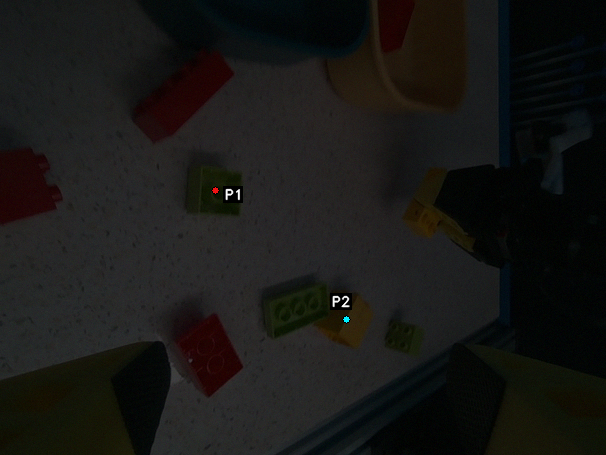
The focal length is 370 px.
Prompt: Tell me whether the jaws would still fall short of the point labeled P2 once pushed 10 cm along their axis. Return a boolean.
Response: True

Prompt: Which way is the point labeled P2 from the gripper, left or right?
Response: Right

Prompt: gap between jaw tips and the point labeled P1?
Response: 17.9 cm

